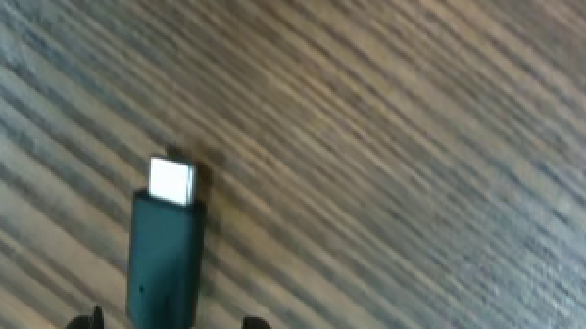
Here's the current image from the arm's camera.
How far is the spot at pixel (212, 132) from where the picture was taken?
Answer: 10.2 cm.
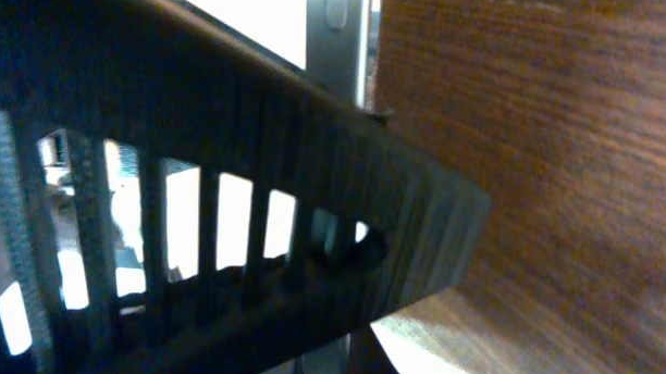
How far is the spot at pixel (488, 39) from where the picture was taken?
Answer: 7.6 cm.
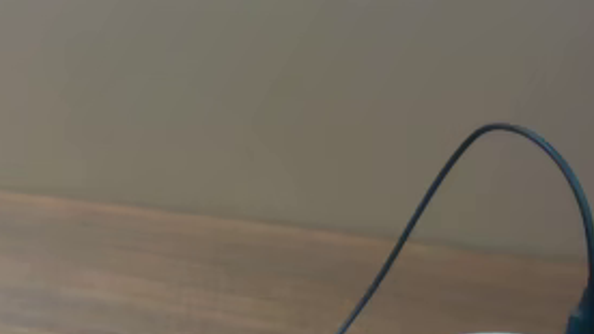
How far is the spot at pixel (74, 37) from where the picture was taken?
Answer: 62.9 cm.
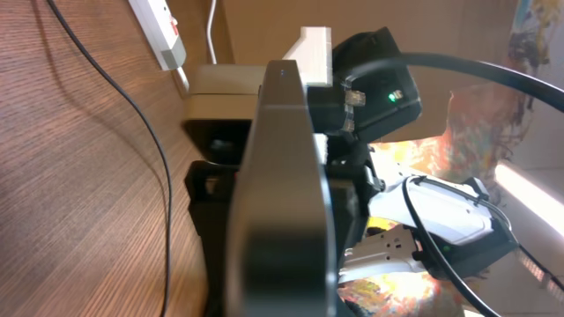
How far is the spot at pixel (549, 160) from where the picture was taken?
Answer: 251.7 cm.
